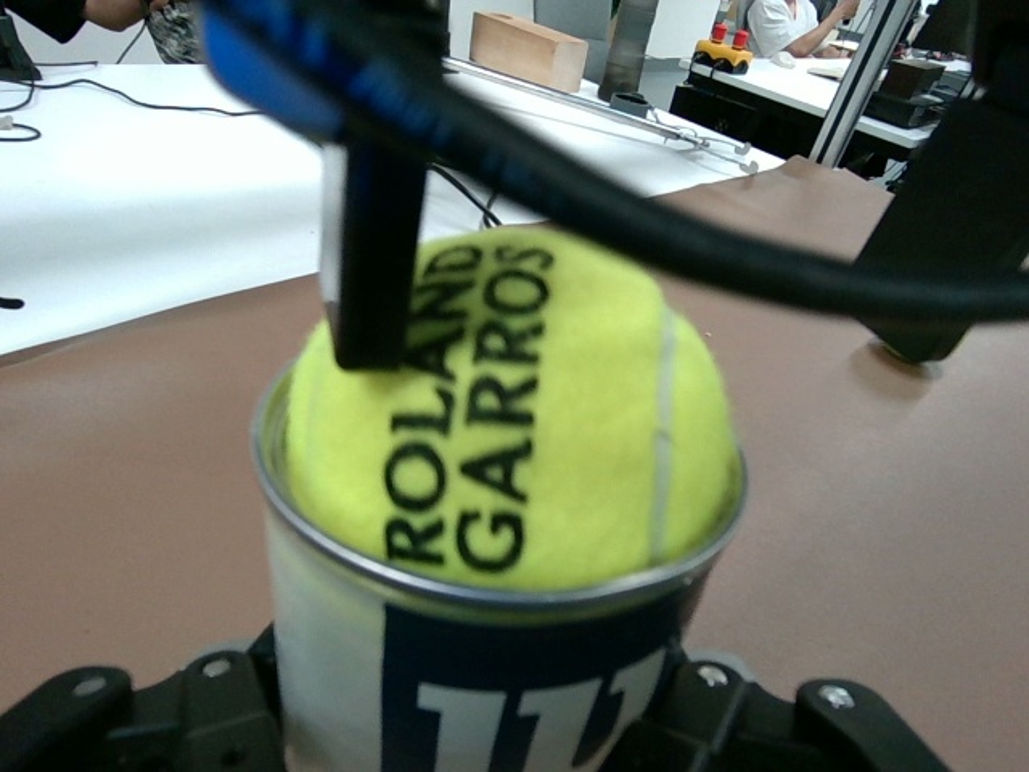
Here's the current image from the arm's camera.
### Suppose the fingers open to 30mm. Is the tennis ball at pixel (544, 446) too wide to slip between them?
yes

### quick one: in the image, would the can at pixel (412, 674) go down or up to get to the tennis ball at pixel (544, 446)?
up

